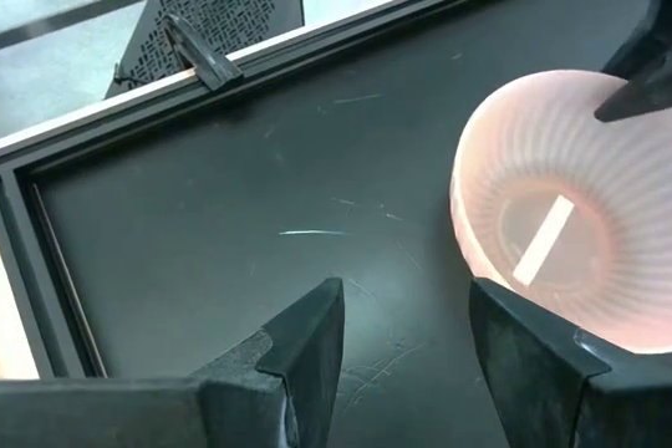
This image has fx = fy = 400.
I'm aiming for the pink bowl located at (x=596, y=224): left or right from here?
Right

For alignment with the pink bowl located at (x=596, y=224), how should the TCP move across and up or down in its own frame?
153 millimeters right / 41 millimeters down

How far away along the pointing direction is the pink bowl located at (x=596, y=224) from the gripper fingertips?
176 millimeters

